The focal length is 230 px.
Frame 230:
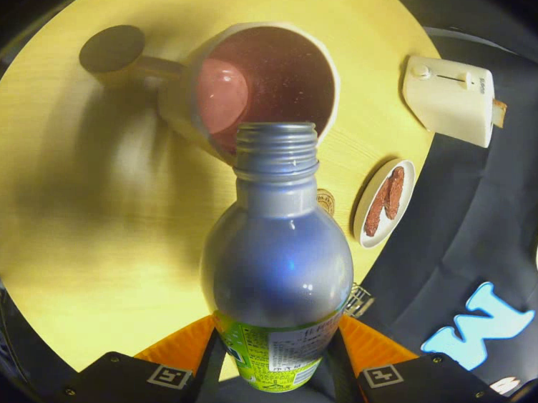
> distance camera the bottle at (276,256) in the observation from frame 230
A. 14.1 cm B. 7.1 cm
B
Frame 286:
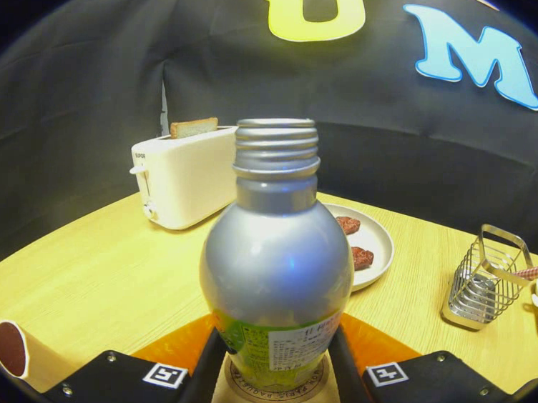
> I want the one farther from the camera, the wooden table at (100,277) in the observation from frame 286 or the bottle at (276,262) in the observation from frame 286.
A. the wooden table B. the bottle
A
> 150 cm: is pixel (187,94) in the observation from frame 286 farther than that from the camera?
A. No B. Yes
A
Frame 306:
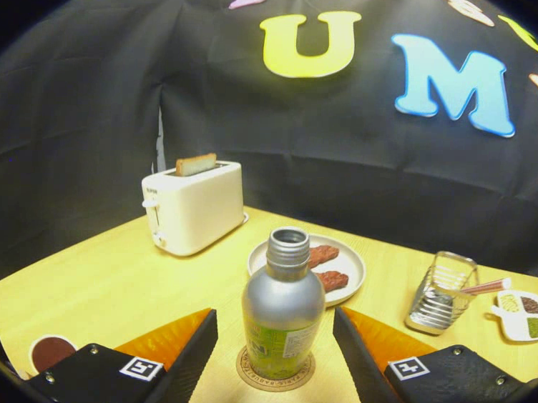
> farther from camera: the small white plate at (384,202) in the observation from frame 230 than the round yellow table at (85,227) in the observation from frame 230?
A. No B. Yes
B
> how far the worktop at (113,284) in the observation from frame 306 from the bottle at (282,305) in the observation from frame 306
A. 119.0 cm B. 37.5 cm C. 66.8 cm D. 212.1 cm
B
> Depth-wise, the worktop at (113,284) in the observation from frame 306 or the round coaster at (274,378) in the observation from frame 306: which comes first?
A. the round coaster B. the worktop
A
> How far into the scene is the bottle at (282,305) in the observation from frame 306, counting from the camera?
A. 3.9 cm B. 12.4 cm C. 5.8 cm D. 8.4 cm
B
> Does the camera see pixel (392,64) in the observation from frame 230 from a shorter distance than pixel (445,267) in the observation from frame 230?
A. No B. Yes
B
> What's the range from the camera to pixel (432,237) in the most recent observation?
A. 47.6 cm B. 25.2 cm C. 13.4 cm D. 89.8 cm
A
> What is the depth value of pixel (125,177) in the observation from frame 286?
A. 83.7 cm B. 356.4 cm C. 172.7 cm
A
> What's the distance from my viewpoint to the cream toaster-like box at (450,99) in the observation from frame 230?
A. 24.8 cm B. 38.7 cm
A
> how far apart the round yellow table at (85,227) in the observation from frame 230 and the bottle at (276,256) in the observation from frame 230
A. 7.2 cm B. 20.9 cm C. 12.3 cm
B
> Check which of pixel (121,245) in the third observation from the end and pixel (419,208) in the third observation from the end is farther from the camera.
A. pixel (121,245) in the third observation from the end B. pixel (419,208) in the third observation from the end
B
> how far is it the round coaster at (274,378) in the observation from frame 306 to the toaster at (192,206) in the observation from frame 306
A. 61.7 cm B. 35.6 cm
B
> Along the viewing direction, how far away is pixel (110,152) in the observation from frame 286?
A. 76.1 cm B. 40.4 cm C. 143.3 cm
A
